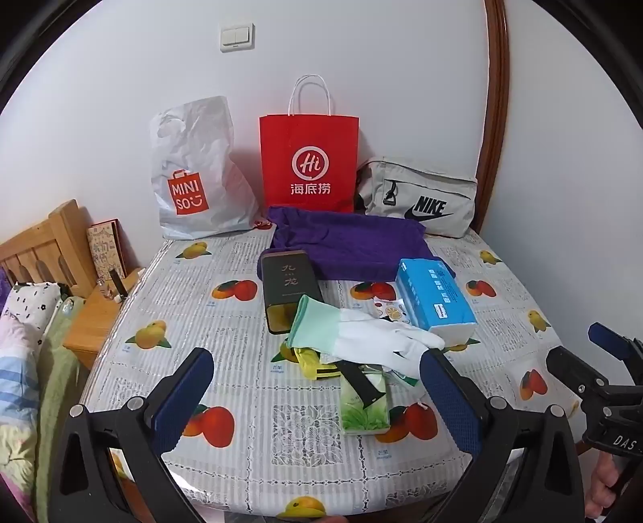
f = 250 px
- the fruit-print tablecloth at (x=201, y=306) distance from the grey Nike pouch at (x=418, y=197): 55.0 cm
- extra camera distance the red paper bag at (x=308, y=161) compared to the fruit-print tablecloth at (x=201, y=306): 14.2 cm
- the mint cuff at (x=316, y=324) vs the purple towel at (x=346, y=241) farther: the purple towel
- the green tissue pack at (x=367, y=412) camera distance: 24.0 cm
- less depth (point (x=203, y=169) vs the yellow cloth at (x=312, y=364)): the yellow cloth at (x=312, y=364)
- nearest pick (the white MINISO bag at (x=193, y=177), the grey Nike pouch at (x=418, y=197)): the white MINISO bag
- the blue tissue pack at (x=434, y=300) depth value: 33.6 cm
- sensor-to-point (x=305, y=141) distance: 49.9 cm
